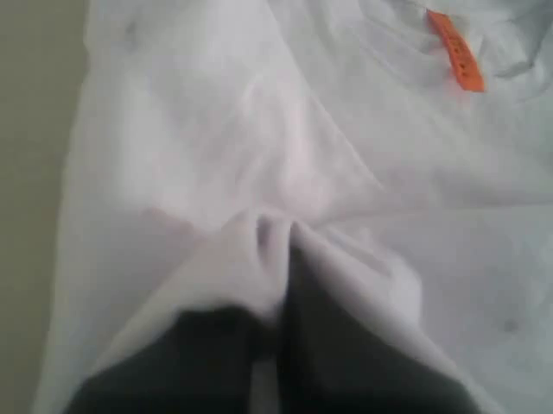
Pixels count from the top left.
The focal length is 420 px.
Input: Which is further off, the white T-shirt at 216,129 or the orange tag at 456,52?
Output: The orange tag.
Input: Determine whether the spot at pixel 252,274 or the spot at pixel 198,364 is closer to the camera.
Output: The spot at pixel 198,364.
